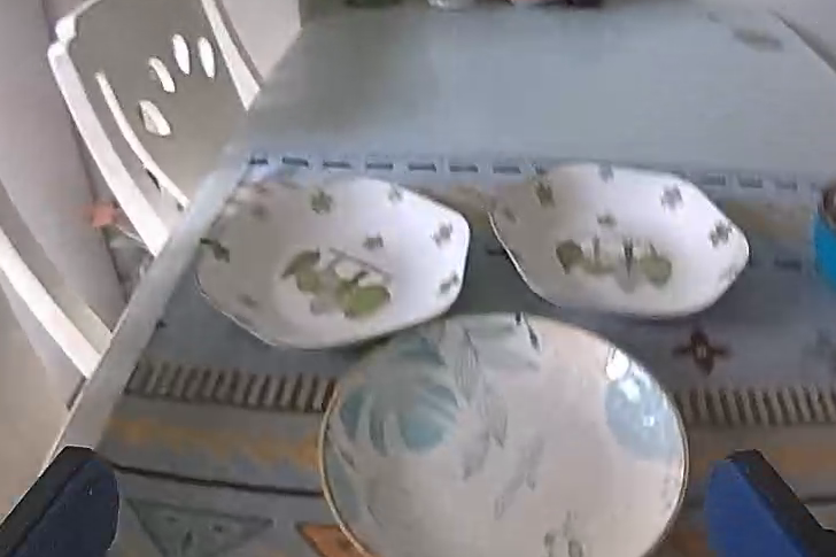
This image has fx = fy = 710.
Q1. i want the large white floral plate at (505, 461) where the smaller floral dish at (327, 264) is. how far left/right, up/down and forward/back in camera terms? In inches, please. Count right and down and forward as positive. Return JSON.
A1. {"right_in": -4.5, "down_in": -4.2, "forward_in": 5.7}

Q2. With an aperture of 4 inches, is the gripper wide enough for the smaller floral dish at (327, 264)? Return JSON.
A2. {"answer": false}

